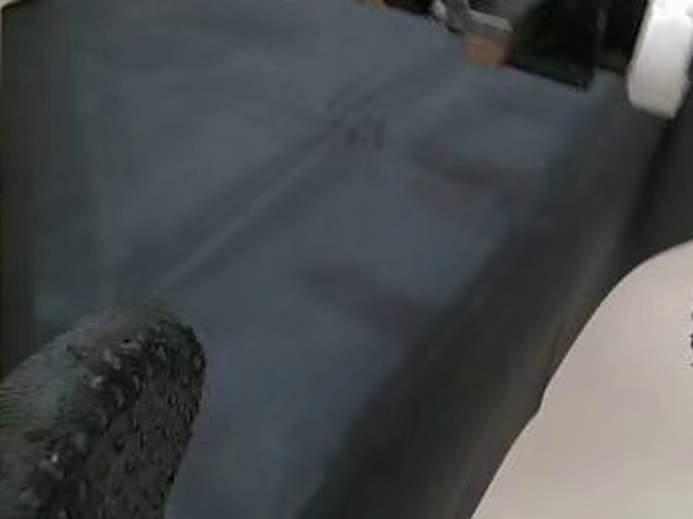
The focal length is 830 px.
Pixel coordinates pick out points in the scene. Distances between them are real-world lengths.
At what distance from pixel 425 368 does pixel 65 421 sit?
0.152 meters

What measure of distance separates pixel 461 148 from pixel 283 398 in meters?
0.126

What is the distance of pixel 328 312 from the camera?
0.728 feet

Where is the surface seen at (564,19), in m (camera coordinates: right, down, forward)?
(0.046, -0.050, 0.167)

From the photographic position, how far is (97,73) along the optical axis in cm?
30.8

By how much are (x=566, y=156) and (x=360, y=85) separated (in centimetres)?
8.3

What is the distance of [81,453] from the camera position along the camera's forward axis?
0.228ft

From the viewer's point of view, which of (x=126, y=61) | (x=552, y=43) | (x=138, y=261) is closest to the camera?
(x=552, y=43)

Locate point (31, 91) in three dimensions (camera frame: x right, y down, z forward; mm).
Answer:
(-110, -59, 294)

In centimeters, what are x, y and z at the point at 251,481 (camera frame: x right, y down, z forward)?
(-2.1, 4.9, 18.2)

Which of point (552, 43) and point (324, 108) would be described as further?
point (324, 108)

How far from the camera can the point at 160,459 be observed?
0.284ft

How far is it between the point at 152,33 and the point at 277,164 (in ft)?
0.345

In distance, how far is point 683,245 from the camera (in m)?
0.461

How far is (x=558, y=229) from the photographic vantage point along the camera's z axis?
0.275m

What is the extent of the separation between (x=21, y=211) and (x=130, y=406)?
0.183 meters

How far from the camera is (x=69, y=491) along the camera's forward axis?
6.7cm

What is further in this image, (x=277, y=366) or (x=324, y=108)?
(x=324, y=108)

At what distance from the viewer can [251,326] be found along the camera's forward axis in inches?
8.49

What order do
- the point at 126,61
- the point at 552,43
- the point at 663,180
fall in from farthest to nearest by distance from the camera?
the point at 663,180 > the point at 126,61 > the point at 552,43

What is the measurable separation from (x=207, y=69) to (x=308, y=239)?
107 millimetres

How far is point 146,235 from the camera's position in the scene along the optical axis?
238 mm
